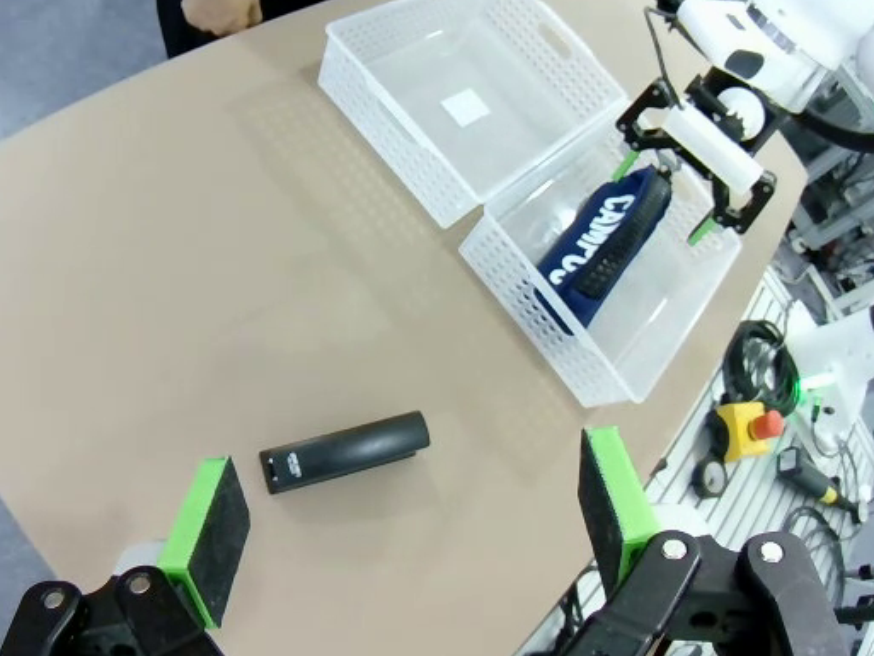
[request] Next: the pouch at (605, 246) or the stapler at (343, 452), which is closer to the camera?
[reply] stapler
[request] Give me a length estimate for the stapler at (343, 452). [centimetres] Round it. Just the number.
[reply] 12
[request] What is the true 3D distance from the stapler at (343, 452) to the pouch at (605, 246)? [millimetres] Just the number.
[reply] 290
